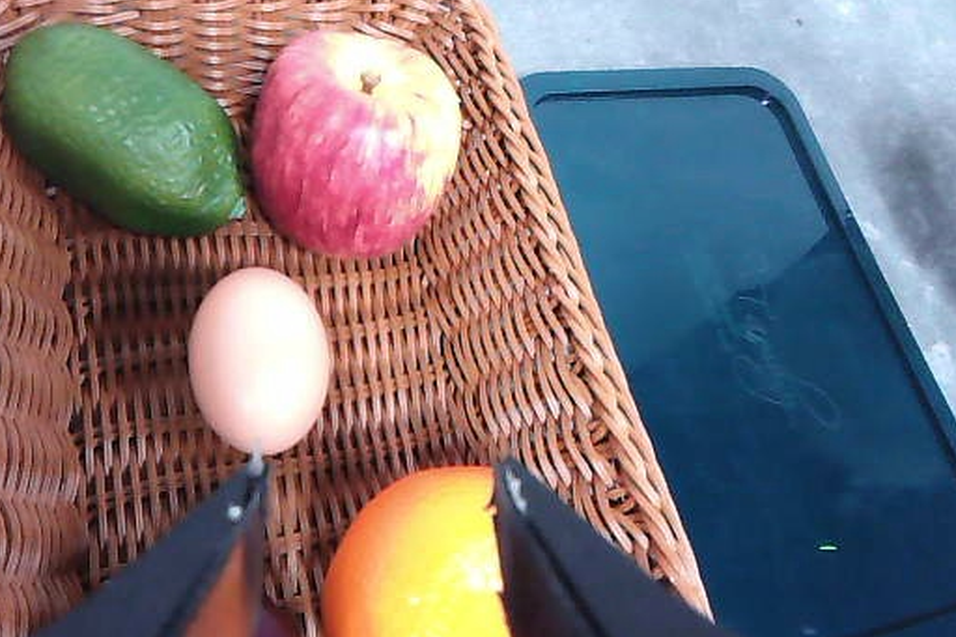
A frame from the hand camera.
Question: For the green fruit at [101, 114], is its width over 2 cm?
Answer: Yes

